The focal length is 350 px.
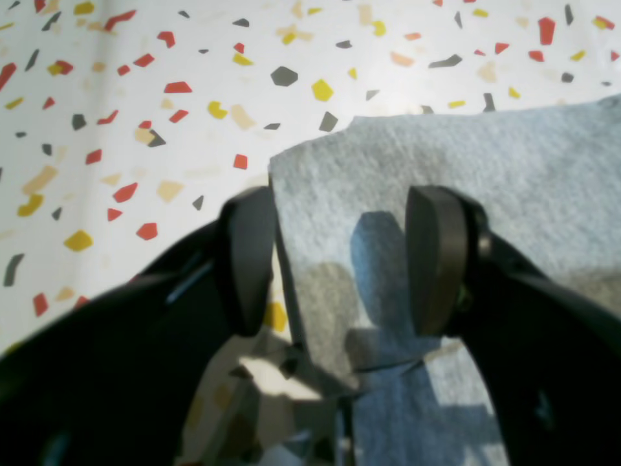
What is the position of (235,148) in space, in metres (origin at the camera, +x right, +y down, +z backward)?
(-0.038, -0.043, -0.187)

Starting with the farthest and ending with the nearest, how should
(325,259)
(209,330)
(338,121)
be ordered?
(338,121), (325,259), (209,330)

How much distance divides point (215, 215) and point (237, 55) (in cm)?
9.9

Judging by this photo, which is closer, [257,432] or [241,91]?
[257,432]

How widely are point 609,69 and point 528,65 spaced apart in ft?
0.143

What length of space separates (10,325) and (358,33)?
226 millimetres

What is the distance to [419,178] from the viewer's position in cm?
14.0

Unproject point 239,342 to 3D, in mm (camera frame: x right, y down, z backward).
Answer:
(-30, 47, -154)

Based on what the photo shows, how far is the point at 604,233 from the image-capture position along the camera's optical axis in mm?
129

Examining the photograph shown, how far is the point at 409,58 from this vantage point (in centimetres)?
19.5

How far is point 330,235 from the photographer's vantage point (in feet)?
0.453

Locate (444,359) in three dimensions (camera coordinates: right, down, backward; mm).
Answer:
(50, 47, -124)

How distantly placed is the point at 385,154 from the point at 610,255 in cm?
9.8

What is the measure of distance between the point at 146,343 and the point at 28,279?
0.142 metres

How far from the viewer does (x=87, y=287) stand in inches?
6.58

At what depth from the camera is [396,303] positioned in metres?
0.130

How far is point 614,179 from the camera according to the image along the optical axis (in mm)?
134

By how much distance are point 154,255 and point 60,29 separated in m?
0.163

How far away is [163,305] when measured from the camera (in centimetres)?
7.1

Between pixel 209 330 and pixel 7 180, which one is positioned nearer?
pixel 209 330

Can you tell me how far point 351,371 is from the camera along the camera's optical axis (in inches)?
4.88

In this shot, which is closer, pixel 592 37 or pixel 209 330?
pixel 209 330

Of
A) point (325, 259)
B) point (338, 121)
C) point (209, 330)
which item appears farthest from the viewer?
point (338, 121)
